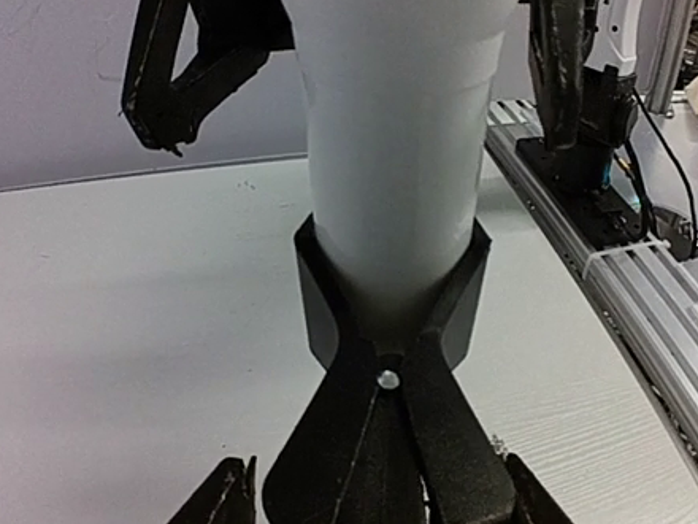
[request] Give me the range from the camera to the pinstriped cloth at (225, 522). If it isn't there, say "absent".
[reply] absent
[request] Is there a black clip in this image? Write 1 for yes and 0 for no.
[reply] 1
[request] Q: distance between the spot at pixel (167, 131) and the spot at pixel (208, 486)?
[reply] 77 mm
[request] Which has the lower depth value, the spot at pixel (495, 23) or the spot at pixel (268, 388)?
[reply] the spot at pixel (495, 23)
